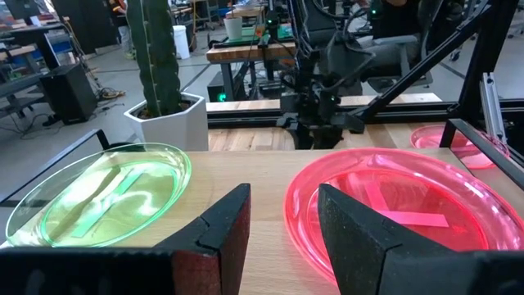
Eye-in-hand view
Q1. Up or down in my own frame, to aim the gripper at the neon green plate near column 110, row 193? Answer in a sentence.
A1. For pointing at the neon green plate near column 110, row 193, the required vertical shift in the gripper's frame is down.

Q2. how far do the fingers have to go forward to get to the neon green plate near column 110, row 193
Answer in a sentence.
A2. Along the gripper's pointing direction, the neon green plate near column 110, row 193 lies ahead of the fingertips by 14.3 cm.

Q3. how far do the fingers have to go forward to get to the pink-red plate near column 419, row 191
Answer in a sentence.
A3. Along the gripper's pointing direction, the pink-red plate near column 419, row 191 lies ahead of the fingertips by 10.5 cm.

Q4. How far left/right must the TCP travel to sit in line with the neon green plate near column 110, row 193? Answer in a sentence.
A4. Seen from the wrist camera, the neon green plate near column 110, row 193 is offset from the fingertips by 16.9 cm left.

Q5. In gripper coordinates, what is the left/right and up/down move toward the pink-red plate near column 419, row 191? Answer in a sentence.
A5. The in-plane displacement from the gripper axis to the pink-red plate near column 419, row 191 amounts to 12.4 cm right and 5.6 cm down.

